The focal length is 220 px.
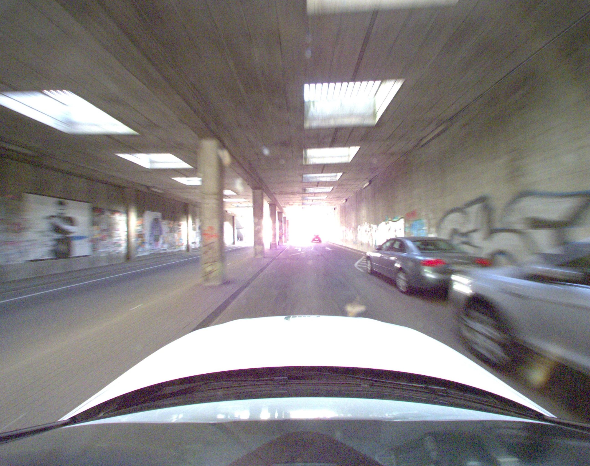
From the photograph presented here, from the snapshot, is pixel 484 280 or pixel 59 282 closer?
pixel 484 280

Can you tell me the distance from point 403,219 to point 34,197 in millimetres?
15659

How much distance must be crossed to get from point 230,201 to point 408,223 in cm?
1738

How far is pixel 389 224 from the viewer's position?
39.5ft

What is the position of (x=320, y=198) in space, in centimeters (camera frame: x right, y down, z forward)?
(211, -330, 2229)

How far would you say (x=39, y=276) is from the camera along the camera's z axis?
8958mm

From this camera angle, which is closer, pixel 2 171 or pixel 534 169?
pixel 534 169

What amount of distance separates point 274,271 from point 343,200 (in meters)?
16.7

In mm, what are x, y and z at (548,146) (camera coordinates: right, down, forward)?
(4823, -1633, 4267)

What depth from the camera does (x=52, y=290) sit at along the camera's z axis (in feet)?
22.7

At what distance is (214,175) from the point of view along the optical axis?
6.34 meters

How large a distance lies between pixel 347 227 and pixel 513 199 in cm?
1826

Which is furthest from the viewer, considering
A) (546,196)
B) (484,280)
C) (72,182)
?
(72,182)

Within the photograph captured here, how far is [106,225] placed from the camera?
1220cm

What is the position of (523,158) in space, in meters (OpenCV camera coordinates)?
(4.80, -1.54, 4.73)

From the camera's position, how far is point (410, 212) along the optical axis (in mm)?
9672

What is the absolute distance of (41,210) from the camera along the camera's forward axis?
9143mm

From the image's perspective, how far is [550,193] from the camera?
4.23 meters

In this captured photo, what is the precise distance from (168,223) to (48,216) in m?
8.41

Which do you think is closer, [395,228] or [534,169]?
[534,169]

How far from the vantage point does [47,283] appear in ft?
26.6

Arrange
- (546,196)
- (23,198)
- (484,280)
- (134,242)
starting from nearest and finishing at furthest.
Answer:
(484,280) < (546,196) < (23,198) < (134,242)

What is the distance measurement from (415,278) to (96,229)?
14862 millimetres
